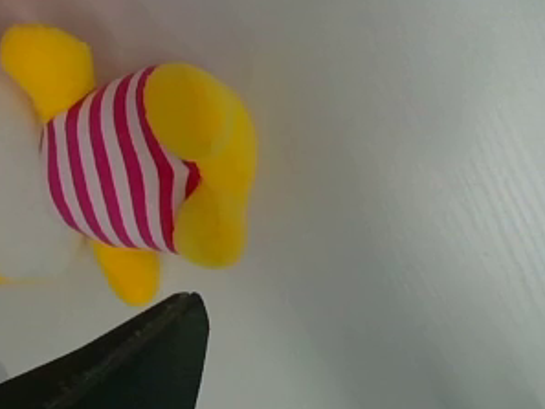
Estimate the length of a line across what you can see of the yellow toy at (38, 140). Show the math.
Physical size ~ 11.4 cm
Endpoints: (18, 279), (54, 31)
Apparent size = sqrt((54 - 18)**2 + (279 - 31)**2) = 251 px
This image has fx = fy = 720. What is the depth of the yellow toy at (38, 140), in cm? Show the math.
Depth = focal length * physical size / apparent size = 720 * 11.4 / 251 = 32.7 cm
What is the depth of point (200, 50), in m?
0.358
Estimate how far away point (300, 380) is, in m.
0.403
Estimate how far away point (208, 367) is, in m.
0.403
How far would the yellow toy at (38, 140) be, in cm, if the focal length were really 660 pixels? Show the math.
Depth = focal length * physical size / apparent size = 660 * 11.4 / 251 = 30.0 cm
